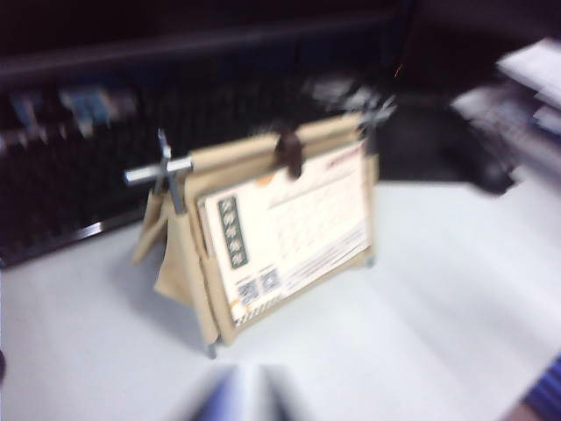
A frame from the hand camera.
Question: How big is the sideways gap from the hand to the calendar near (180, 273), and which way? Tell me briefly.
Answer: Maybe 7.4 cm to the left.

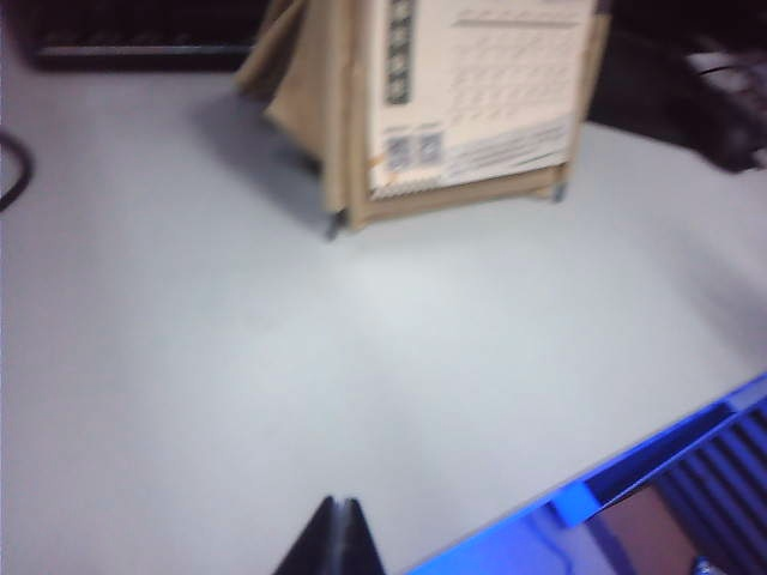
Question: How big is the sideways gap from the hand to the calendar near (325, 108), and which way? Tell me briefly.
Answer: Maybe 2.7 cm to the left.

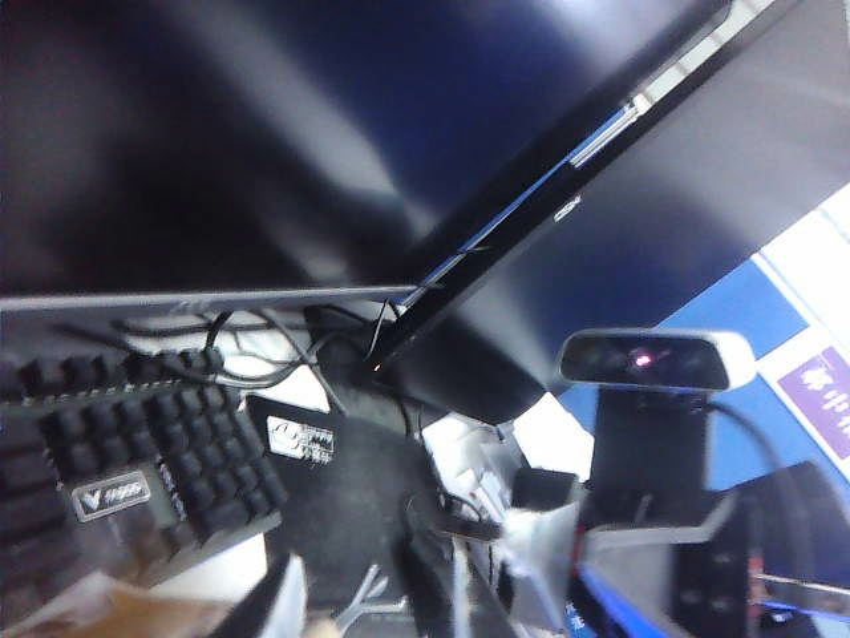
Question: How big is the sideways gap from the hand to the webcam, and which way? Tell me briefly.
Answer: Maybe 9.8 cm to the right.

